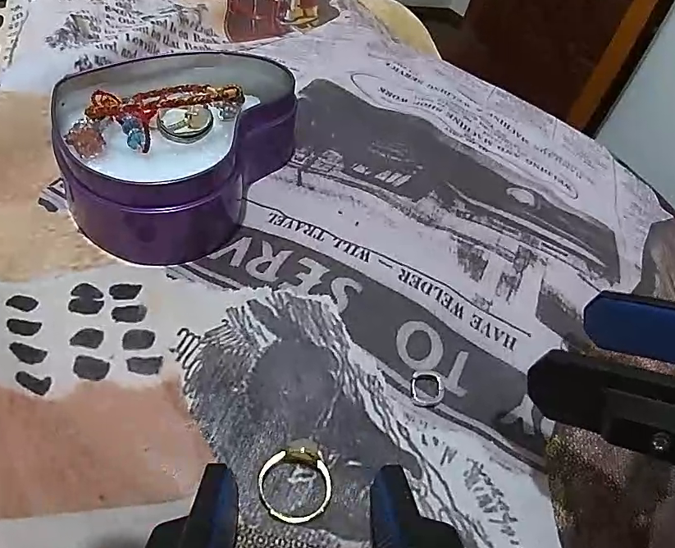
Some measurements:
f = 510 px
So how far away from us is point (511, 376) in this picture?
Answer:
15.0 centimeters
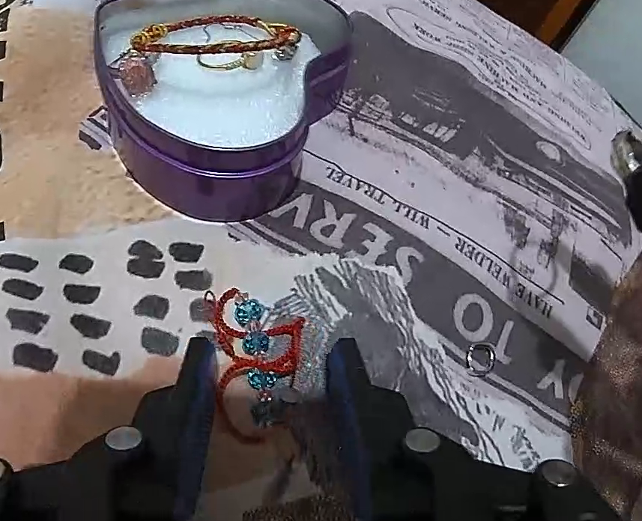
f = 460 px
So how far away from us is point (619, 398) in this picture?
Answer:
14.1 centimeters
